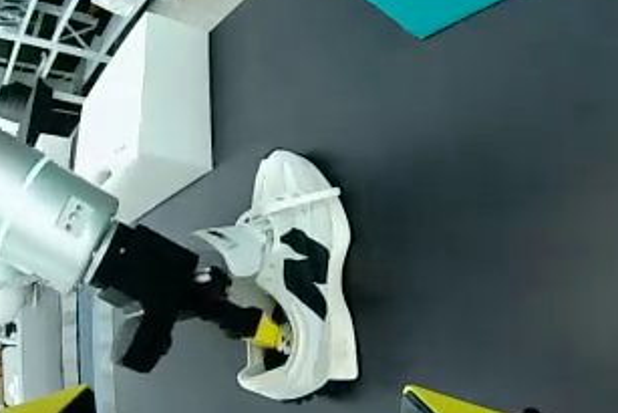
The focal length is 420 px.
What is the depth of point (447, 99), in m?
0.377
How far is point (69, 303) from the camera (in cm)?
139.0
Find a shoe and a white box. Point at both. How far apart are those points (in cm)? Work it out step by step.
Shoe: pixel (288, 242), depth ≈ 44.0 cm
White box: pixel (145, 115), depth ≈ 63.4 cm
Offset across the image ≈ 28.5 cm
Depth offset = 63.4 - 44.0 = 19.4 cm
Distance = √(offset across the image² + depth offset²) = √(28.5² + 19.4²) = 34.5 cm
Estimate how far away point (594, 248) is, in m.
0.256
